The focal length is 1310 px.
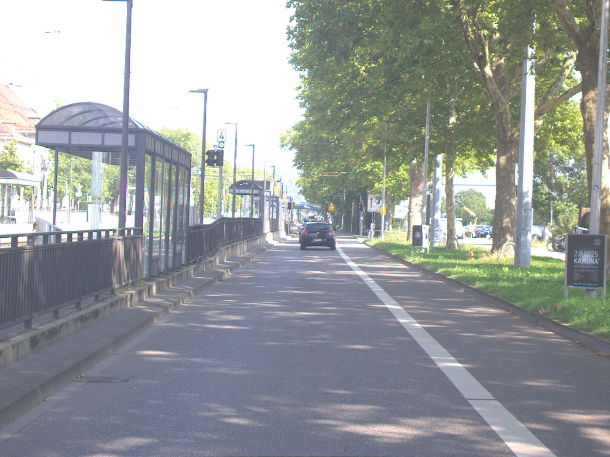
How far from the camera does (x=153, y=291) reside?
2096cm

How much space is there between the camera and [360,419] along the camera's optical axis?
10145 mm

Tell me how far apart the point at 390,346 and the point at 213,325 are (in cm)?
363

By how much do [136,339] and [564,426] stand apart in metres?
6.78

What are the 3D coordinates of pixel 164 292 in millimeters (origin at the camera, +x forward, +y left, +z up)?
(22499, 2422, -1093)

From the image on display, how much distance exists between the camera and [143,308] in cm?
1957

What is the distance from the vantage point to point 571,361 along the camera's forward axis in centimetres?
1441

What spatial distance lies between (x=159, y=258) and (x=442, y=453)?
1470cm

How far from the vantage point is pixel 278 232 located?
251 ft

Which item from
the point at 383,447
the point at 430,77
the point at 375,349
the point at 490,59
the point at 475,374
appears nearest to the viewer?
the point at 383,447

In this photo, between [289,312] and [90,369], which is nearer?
[90,369]

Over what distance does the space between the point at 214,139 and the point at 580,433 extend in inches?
1058

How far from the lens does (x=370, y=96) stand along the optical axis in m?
60.0

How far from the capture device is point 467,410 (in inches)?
420

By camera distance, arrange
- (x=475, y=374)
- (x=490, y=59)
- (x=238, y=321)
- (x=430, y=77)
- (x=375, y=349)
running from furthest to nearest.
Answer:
(x=430, y=77), (x=490, y=59), (x=238, y=321), (x=375, y=349), (x=475, y=374)

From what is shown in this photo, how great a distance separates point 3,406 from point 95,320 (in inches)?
229

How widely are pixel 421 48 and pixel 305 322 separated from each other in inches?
629

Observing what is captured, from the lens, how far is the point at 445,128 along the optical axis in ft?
183

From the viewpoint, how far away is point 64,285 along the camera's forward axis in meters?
14.2

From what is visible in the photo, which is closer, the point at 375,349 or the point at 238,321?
the point at 375,349

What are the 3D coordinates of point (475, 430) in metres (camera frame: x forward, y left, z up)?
(9.60, -1.25, -1.47)

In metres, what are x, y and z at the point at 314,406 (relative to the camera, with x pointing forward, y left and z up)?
(10.72, -0.08, -1.46)

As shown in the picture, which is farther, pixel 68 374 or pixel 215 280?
pixel 215 280
